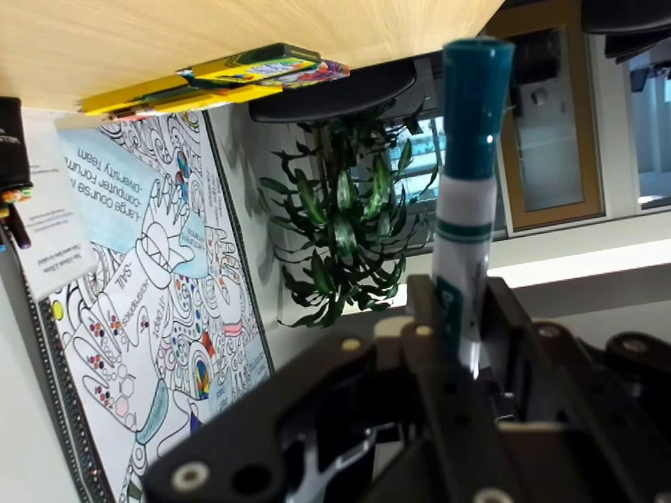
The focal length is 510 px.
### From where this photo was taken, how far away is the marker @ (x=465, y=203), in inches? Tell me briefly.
The marker @ (x=465, y=203) appears at a camera distance of 5.5 in.

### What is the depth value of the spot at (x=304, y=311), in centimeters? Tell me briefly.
The camera is separated from the spot at (x=304, y=311) by 281.2 cm.

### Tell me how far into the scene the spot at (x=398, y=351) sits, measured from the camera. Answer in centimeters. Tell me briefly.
From the viewpoint of this photo, the spot at (x=398, y=351) is 12.2 cm away.

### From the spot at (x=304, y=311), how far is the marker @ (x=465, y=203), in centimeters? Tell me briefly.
The Euclidean distance from the spot at (x=304, y=311) to the marker @ (x=465, y=203) measures 270.1 cm.

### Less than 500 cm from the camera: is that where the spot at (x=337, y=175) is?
Yep.

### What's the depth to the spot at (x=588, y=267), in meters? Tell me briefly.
In this image, the depth of the spot at (x=588, y=267) is roughly 4.173 m.

